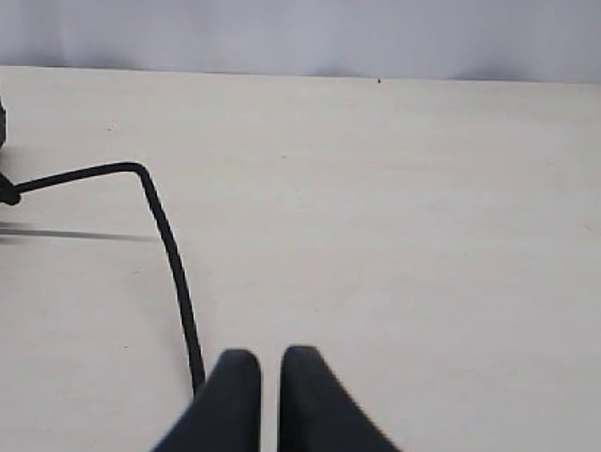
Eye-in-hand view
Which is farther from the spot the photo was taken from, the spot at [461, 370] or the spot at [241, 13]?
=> The spot at [241, 13]
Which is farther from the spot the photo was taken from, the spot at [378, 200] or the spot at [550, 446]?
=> The spot at [378, 200]
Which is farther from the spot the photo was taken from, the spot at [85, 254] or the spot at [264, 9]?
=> The spot at [264, 9]
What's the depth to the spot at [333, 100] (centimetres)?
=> 68.7 centimeters
